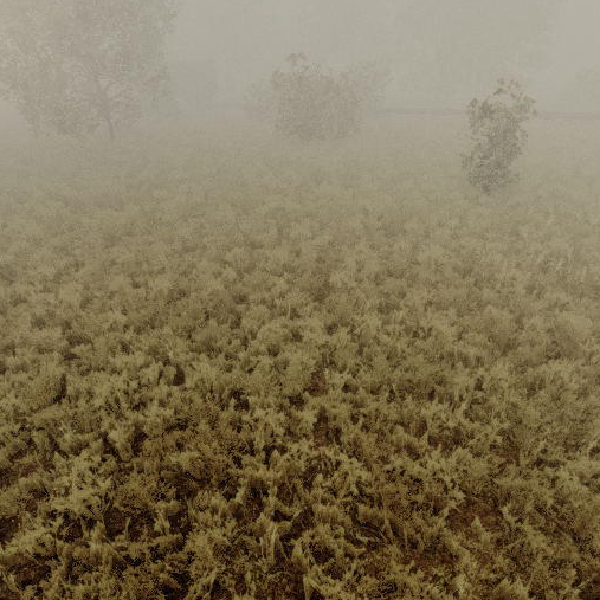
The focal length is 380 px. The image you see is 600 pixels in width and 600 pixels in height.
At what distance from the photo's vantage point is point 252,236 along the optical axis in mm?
10402

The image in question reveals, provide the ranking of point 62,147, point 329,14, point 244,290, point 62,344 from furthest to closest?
point 329,14, point 62,147, point 244,290, point 62,344

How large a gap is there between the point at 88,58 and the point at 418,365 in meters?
26.2

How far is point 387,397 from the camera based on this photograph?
5961 mm

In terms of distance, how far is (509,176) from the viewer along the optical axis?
12675 mm

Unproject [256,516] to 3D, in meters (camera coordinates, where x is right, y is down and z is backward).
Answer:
(-0.52, 2.51, -4.37)

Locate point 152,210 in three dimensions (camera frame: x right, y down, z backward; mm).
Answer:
(-4912, -2966, -12155)

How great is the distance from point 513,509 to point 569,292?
4946 millimetres

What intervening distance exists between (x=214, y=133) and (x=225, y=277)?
2241 cm

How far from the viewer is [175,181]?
53.2 feet

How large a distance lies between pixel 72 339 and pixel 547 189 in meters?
14.8

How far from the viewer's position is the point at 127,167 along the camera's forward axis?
59.3ft

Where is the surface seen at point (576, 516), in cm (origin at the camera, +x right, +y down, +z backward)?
(291, 229, -425)

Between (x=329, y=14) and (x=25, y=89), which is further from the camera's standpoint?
(x=329, y=14)

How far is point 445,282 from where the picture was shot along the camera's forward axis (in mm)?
8475

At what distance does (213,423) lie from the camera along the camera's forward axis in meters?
5.39

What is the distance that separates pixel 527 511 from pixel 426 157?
1633 centimetres

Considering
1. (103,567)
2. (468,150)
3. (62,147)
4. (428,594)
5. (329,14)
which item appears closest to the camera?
(428,594)

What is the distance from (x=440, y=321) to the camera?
7.16 meters

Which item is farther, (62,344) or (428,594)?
(62,344)

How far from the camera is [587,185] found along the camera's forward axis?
538 inches

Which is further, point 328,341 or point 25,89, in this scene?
point 25,89
